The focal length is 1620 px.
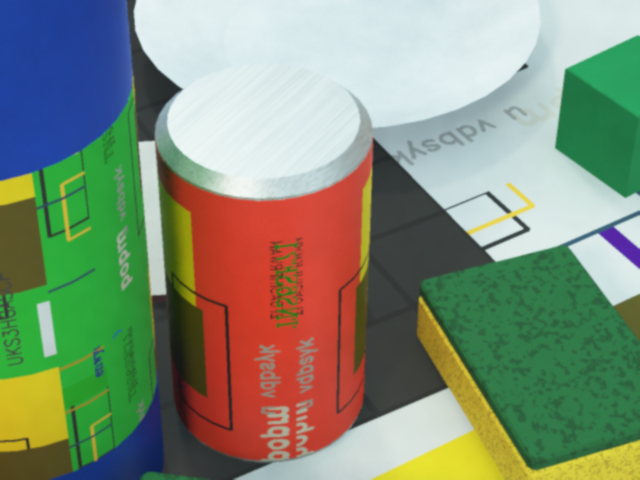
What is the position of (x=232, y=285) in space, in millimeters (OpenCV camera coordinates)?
(-26, 14, 491)

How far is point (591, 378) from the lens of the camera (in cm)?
54.0

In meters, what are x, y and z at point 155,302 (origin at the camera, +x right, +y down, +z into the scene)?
(-0.061, 0.023, 0.605)

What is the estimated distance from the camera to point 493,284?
574mm

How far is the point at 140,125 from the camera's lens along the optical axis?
0.689 metres

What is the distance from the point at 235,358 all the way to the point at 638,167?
216 millimetres

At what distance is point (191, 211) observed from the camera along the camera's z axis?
48.0 cm

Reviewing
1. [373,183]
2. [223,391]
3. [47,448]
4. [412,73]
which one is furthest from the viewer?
[412,73]

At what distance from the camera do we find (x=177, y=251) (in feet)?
1.632

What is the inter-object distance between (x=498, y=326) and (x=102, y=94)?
193 mm

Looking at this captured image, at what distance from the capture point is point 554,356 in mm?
547

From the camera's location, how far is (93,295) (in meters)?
0.455

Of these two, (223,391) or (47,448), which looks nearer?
(47,448)

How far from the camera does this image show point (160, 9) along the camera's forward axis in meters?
0.726

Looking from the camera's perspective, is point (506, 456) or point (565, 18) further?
point (565, 18)

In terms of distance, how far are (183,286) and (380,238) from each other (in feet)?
0.480

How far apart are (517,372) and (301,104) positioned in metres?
0.121
